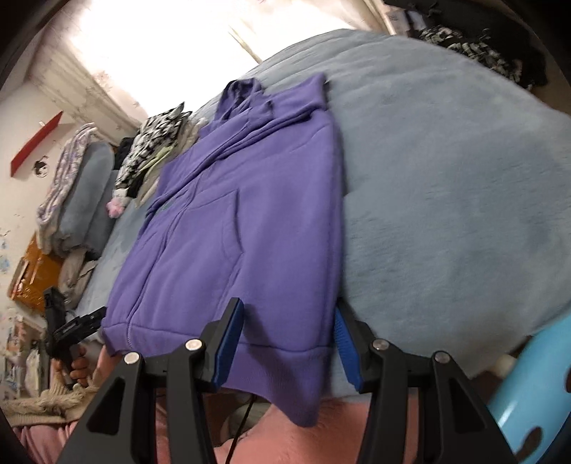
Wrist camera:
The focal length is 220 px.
What's the distance to the spot at <414, 201> from the camera position, in inches?
~5.3 inches
Distance between the spot at <160, 131> and the spot at <165, 210> please
Answer in inches.
~12.5 inches
closest to cam between the spot at <160, 131> and the spot at <326, 108>?
the spot at <326, 108>
I want to know how far the spot at <316, 280> is from the camera. Answer in inches.
~4.9 inches
How much larger is the depth of the spot at <266, 130> than that of the spot at <268, 256>, in inches?
~6.9 inches
Is the spot at <165, 210> more than 40 inches from where the picture was taken? (yes/no)
no
